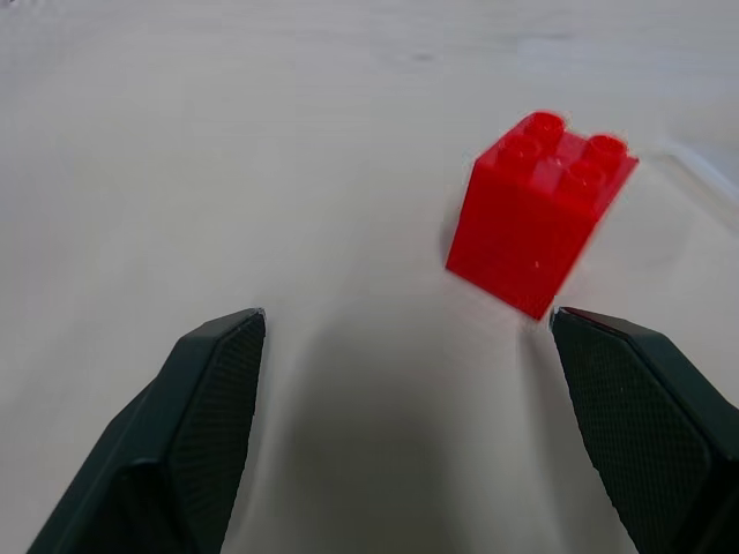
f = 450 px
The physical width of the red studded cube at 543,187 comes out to 1.1 inches.
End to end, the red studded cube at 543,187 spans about 1.7 inches.
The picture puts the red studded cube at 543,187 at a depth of 3.7 inches.
